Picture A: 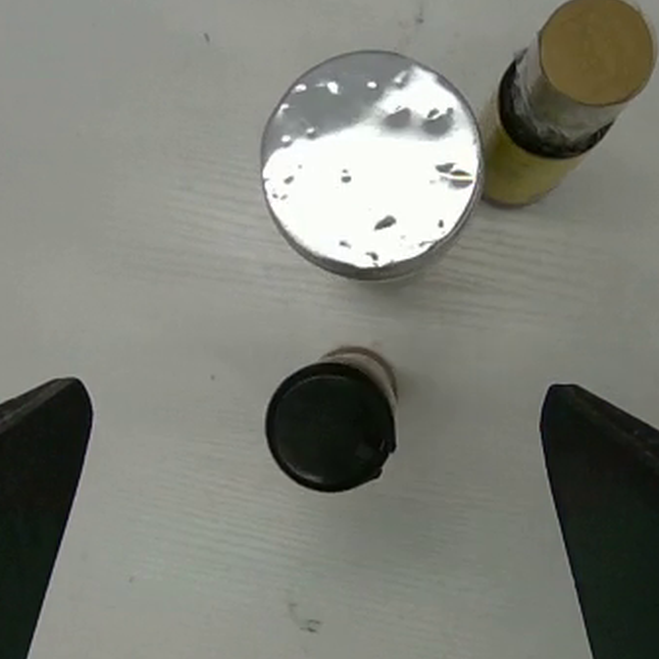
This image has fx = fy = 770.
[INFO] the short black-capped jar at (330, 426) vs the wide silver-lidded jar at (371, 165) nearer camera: The wide silver-lidded jar.
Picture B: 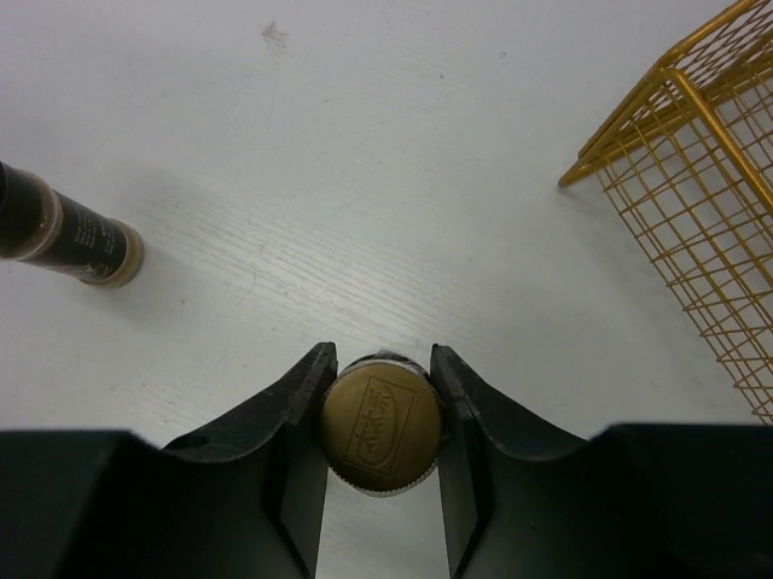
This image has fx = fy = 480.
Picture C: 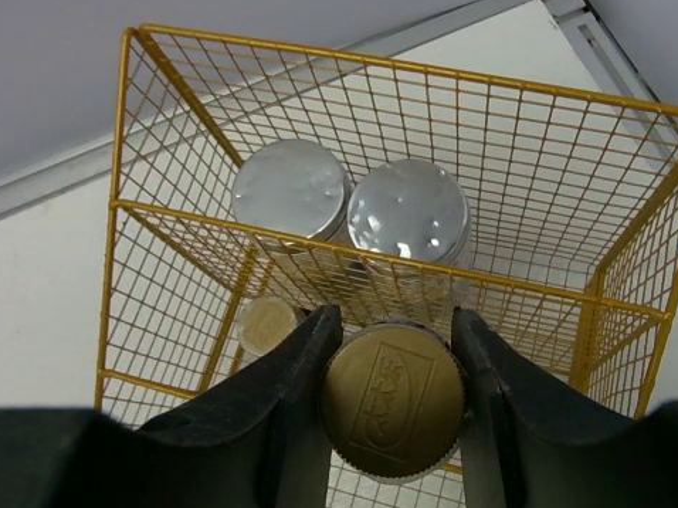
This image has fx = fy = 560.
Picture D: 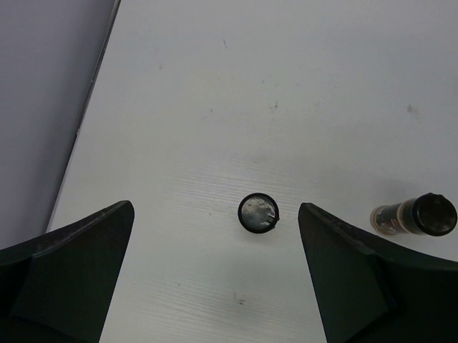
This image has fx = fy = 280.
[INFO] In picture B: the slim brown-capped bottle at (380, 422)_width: 0.027 m.
